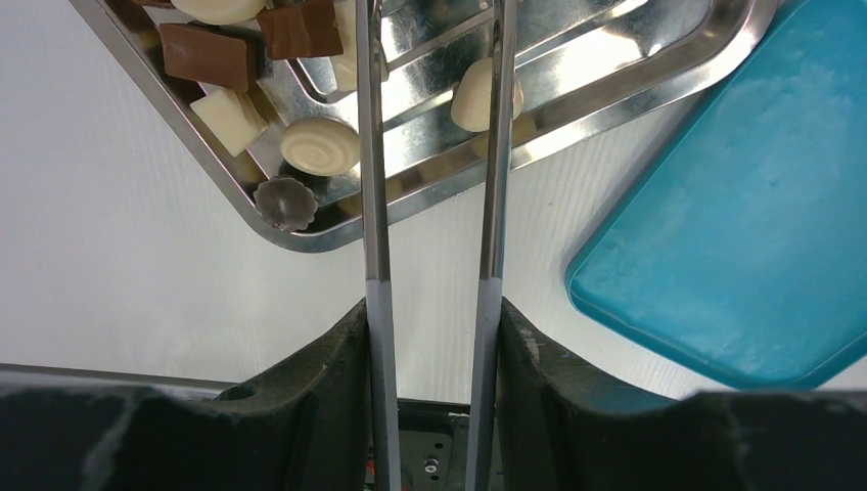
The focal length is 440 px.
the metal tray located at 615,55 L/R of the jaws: Right.
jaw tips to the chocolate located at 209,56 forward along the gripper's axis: 9.7cm.
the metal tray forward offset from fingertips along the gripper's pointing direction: 10.6cm.
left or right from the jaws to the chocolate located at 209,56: Left.
